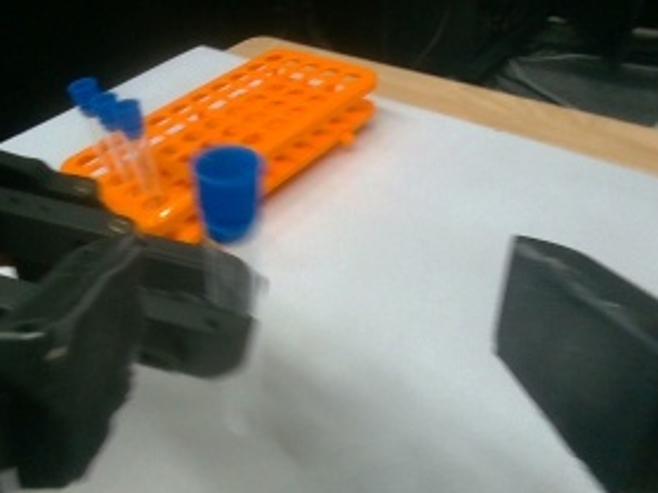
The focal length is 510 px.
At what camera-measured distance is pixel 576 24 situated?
5.786ft

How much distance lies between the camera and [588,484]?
230 mm

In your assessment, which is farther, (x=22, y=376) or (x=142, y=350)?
(x=142, y=350)

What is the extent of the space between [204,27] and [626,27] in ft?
3.75

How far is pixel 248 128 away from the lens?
0.38m

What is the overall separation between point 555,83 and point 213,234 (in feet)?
6.18

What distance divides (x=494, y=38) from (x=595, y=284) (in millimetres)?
1886

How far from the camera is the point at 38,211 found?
147 mm

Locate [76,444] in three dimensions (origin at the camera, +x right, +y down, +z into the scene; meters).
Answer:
(-0.032, 0.025, 0.061)

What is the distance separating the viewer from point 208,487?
9.17 inches

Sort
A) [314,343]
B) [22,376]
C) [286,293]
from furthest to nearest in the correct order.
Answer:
[286,293], [314,343], [22,376]

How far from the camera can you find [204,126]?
388 mm

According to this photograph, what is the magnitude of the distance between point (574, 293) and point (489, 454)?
7.33 inches

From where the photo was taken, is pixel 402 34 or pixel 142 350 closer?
pixel 142 350

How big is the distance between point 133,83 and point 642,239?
20.03 inches

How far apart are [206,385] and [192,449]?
36 millimetres

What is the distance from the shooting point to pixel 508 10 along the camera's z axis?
174.2 cm

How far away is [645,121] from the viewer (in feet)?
5.11

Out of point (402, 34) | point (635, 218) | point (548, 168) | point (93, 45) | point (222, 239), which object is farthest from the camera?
point (402, 34)

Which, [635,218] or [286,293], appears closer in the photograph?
[286,293]

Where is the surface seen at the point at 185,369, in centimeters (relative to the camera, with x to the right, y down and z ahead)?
(-4.0, 3.4, 13.9)

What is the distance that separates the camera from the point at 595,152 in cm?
43.8

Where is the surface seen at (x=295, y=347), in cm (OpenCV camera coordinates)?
(-1.9, 5.7, 28.8)
